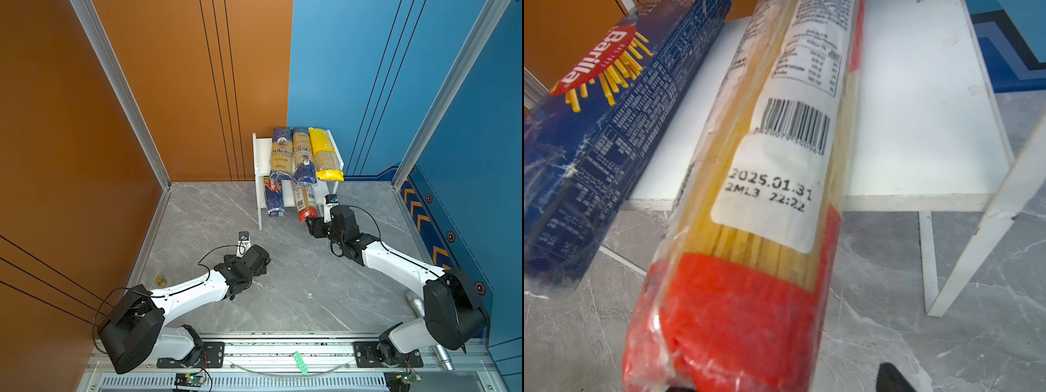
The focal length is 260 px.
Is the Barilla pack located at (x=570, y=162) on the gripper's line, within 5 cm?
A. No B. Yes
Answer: A
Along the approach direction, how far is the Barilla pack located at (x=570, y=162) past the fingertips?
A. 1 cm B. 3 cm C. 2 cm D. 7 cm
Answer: D
